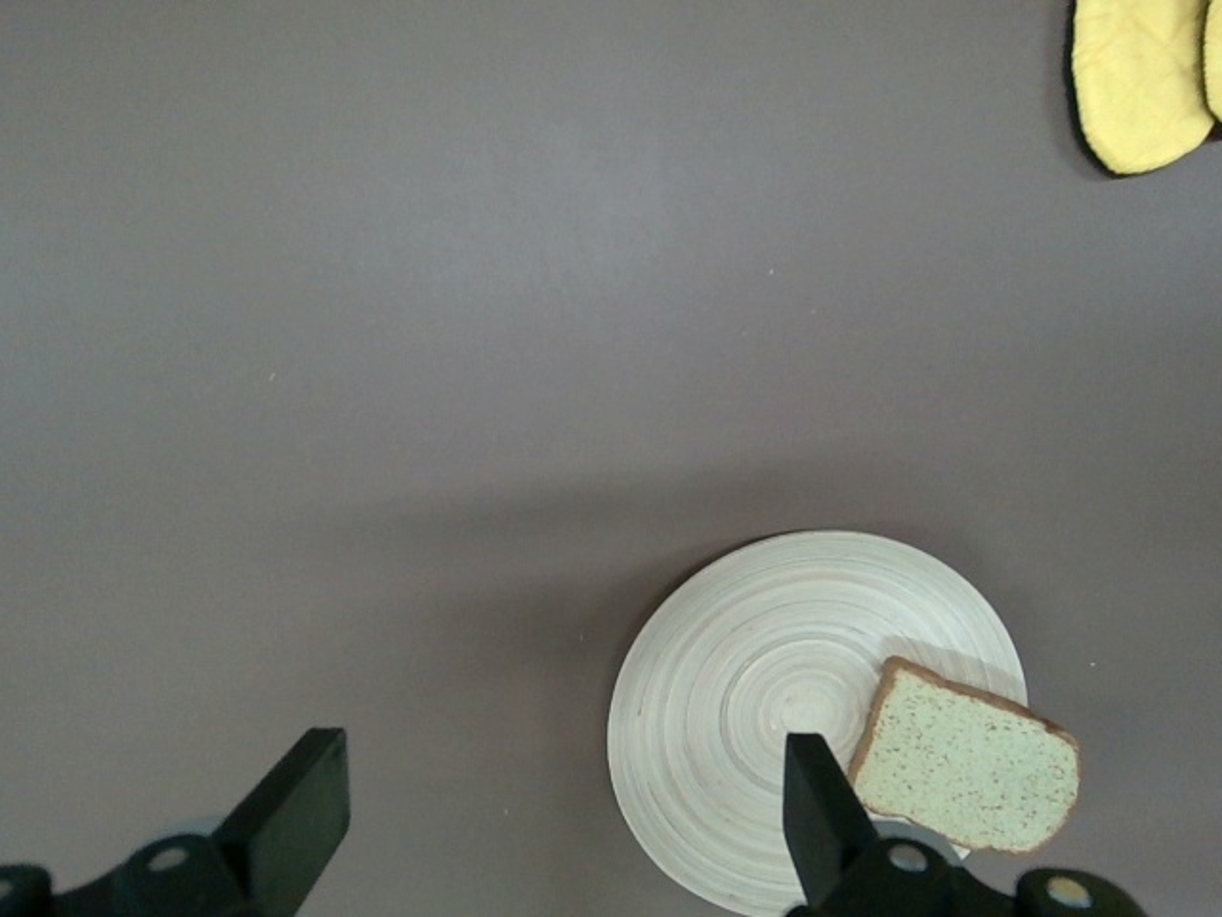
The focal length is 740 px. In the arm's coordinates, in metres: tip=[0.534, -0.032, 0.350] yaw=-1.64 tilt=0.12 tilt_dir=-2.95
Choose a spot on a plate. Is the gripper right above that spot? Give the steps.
Plate: pixel (770, 648)
Where the gripper would land: (585, 452)
Error right in the image ≈ 0.130 m
Error up in the image ≈ -0.146 m
Image right, in the arm's axes = (cos(yaw), sin(yaw)) = (cos(-1.64), sin(-1.64)) = (-0.069, -0.998)
Image up, in the arm's axes = (-sin(yaw), cos(yaw)) = (0.998, -0.069)
Move = error right * image right + error up * image up = 0.130 * (-0.069, -0.998) + (-0.146) * (0.998, -0.069) = (-0.155, -0.120) m
New position = tip + move = (0.534, -0.032) + (-0.155, -0.120) = (0.379, -0.152) m
Distance to move = sqrt((-0.155)^2 + (-0.120)^2) = 0.196 m
Lined up (within 0.02 m)? 0.196 >= 0.02, so no
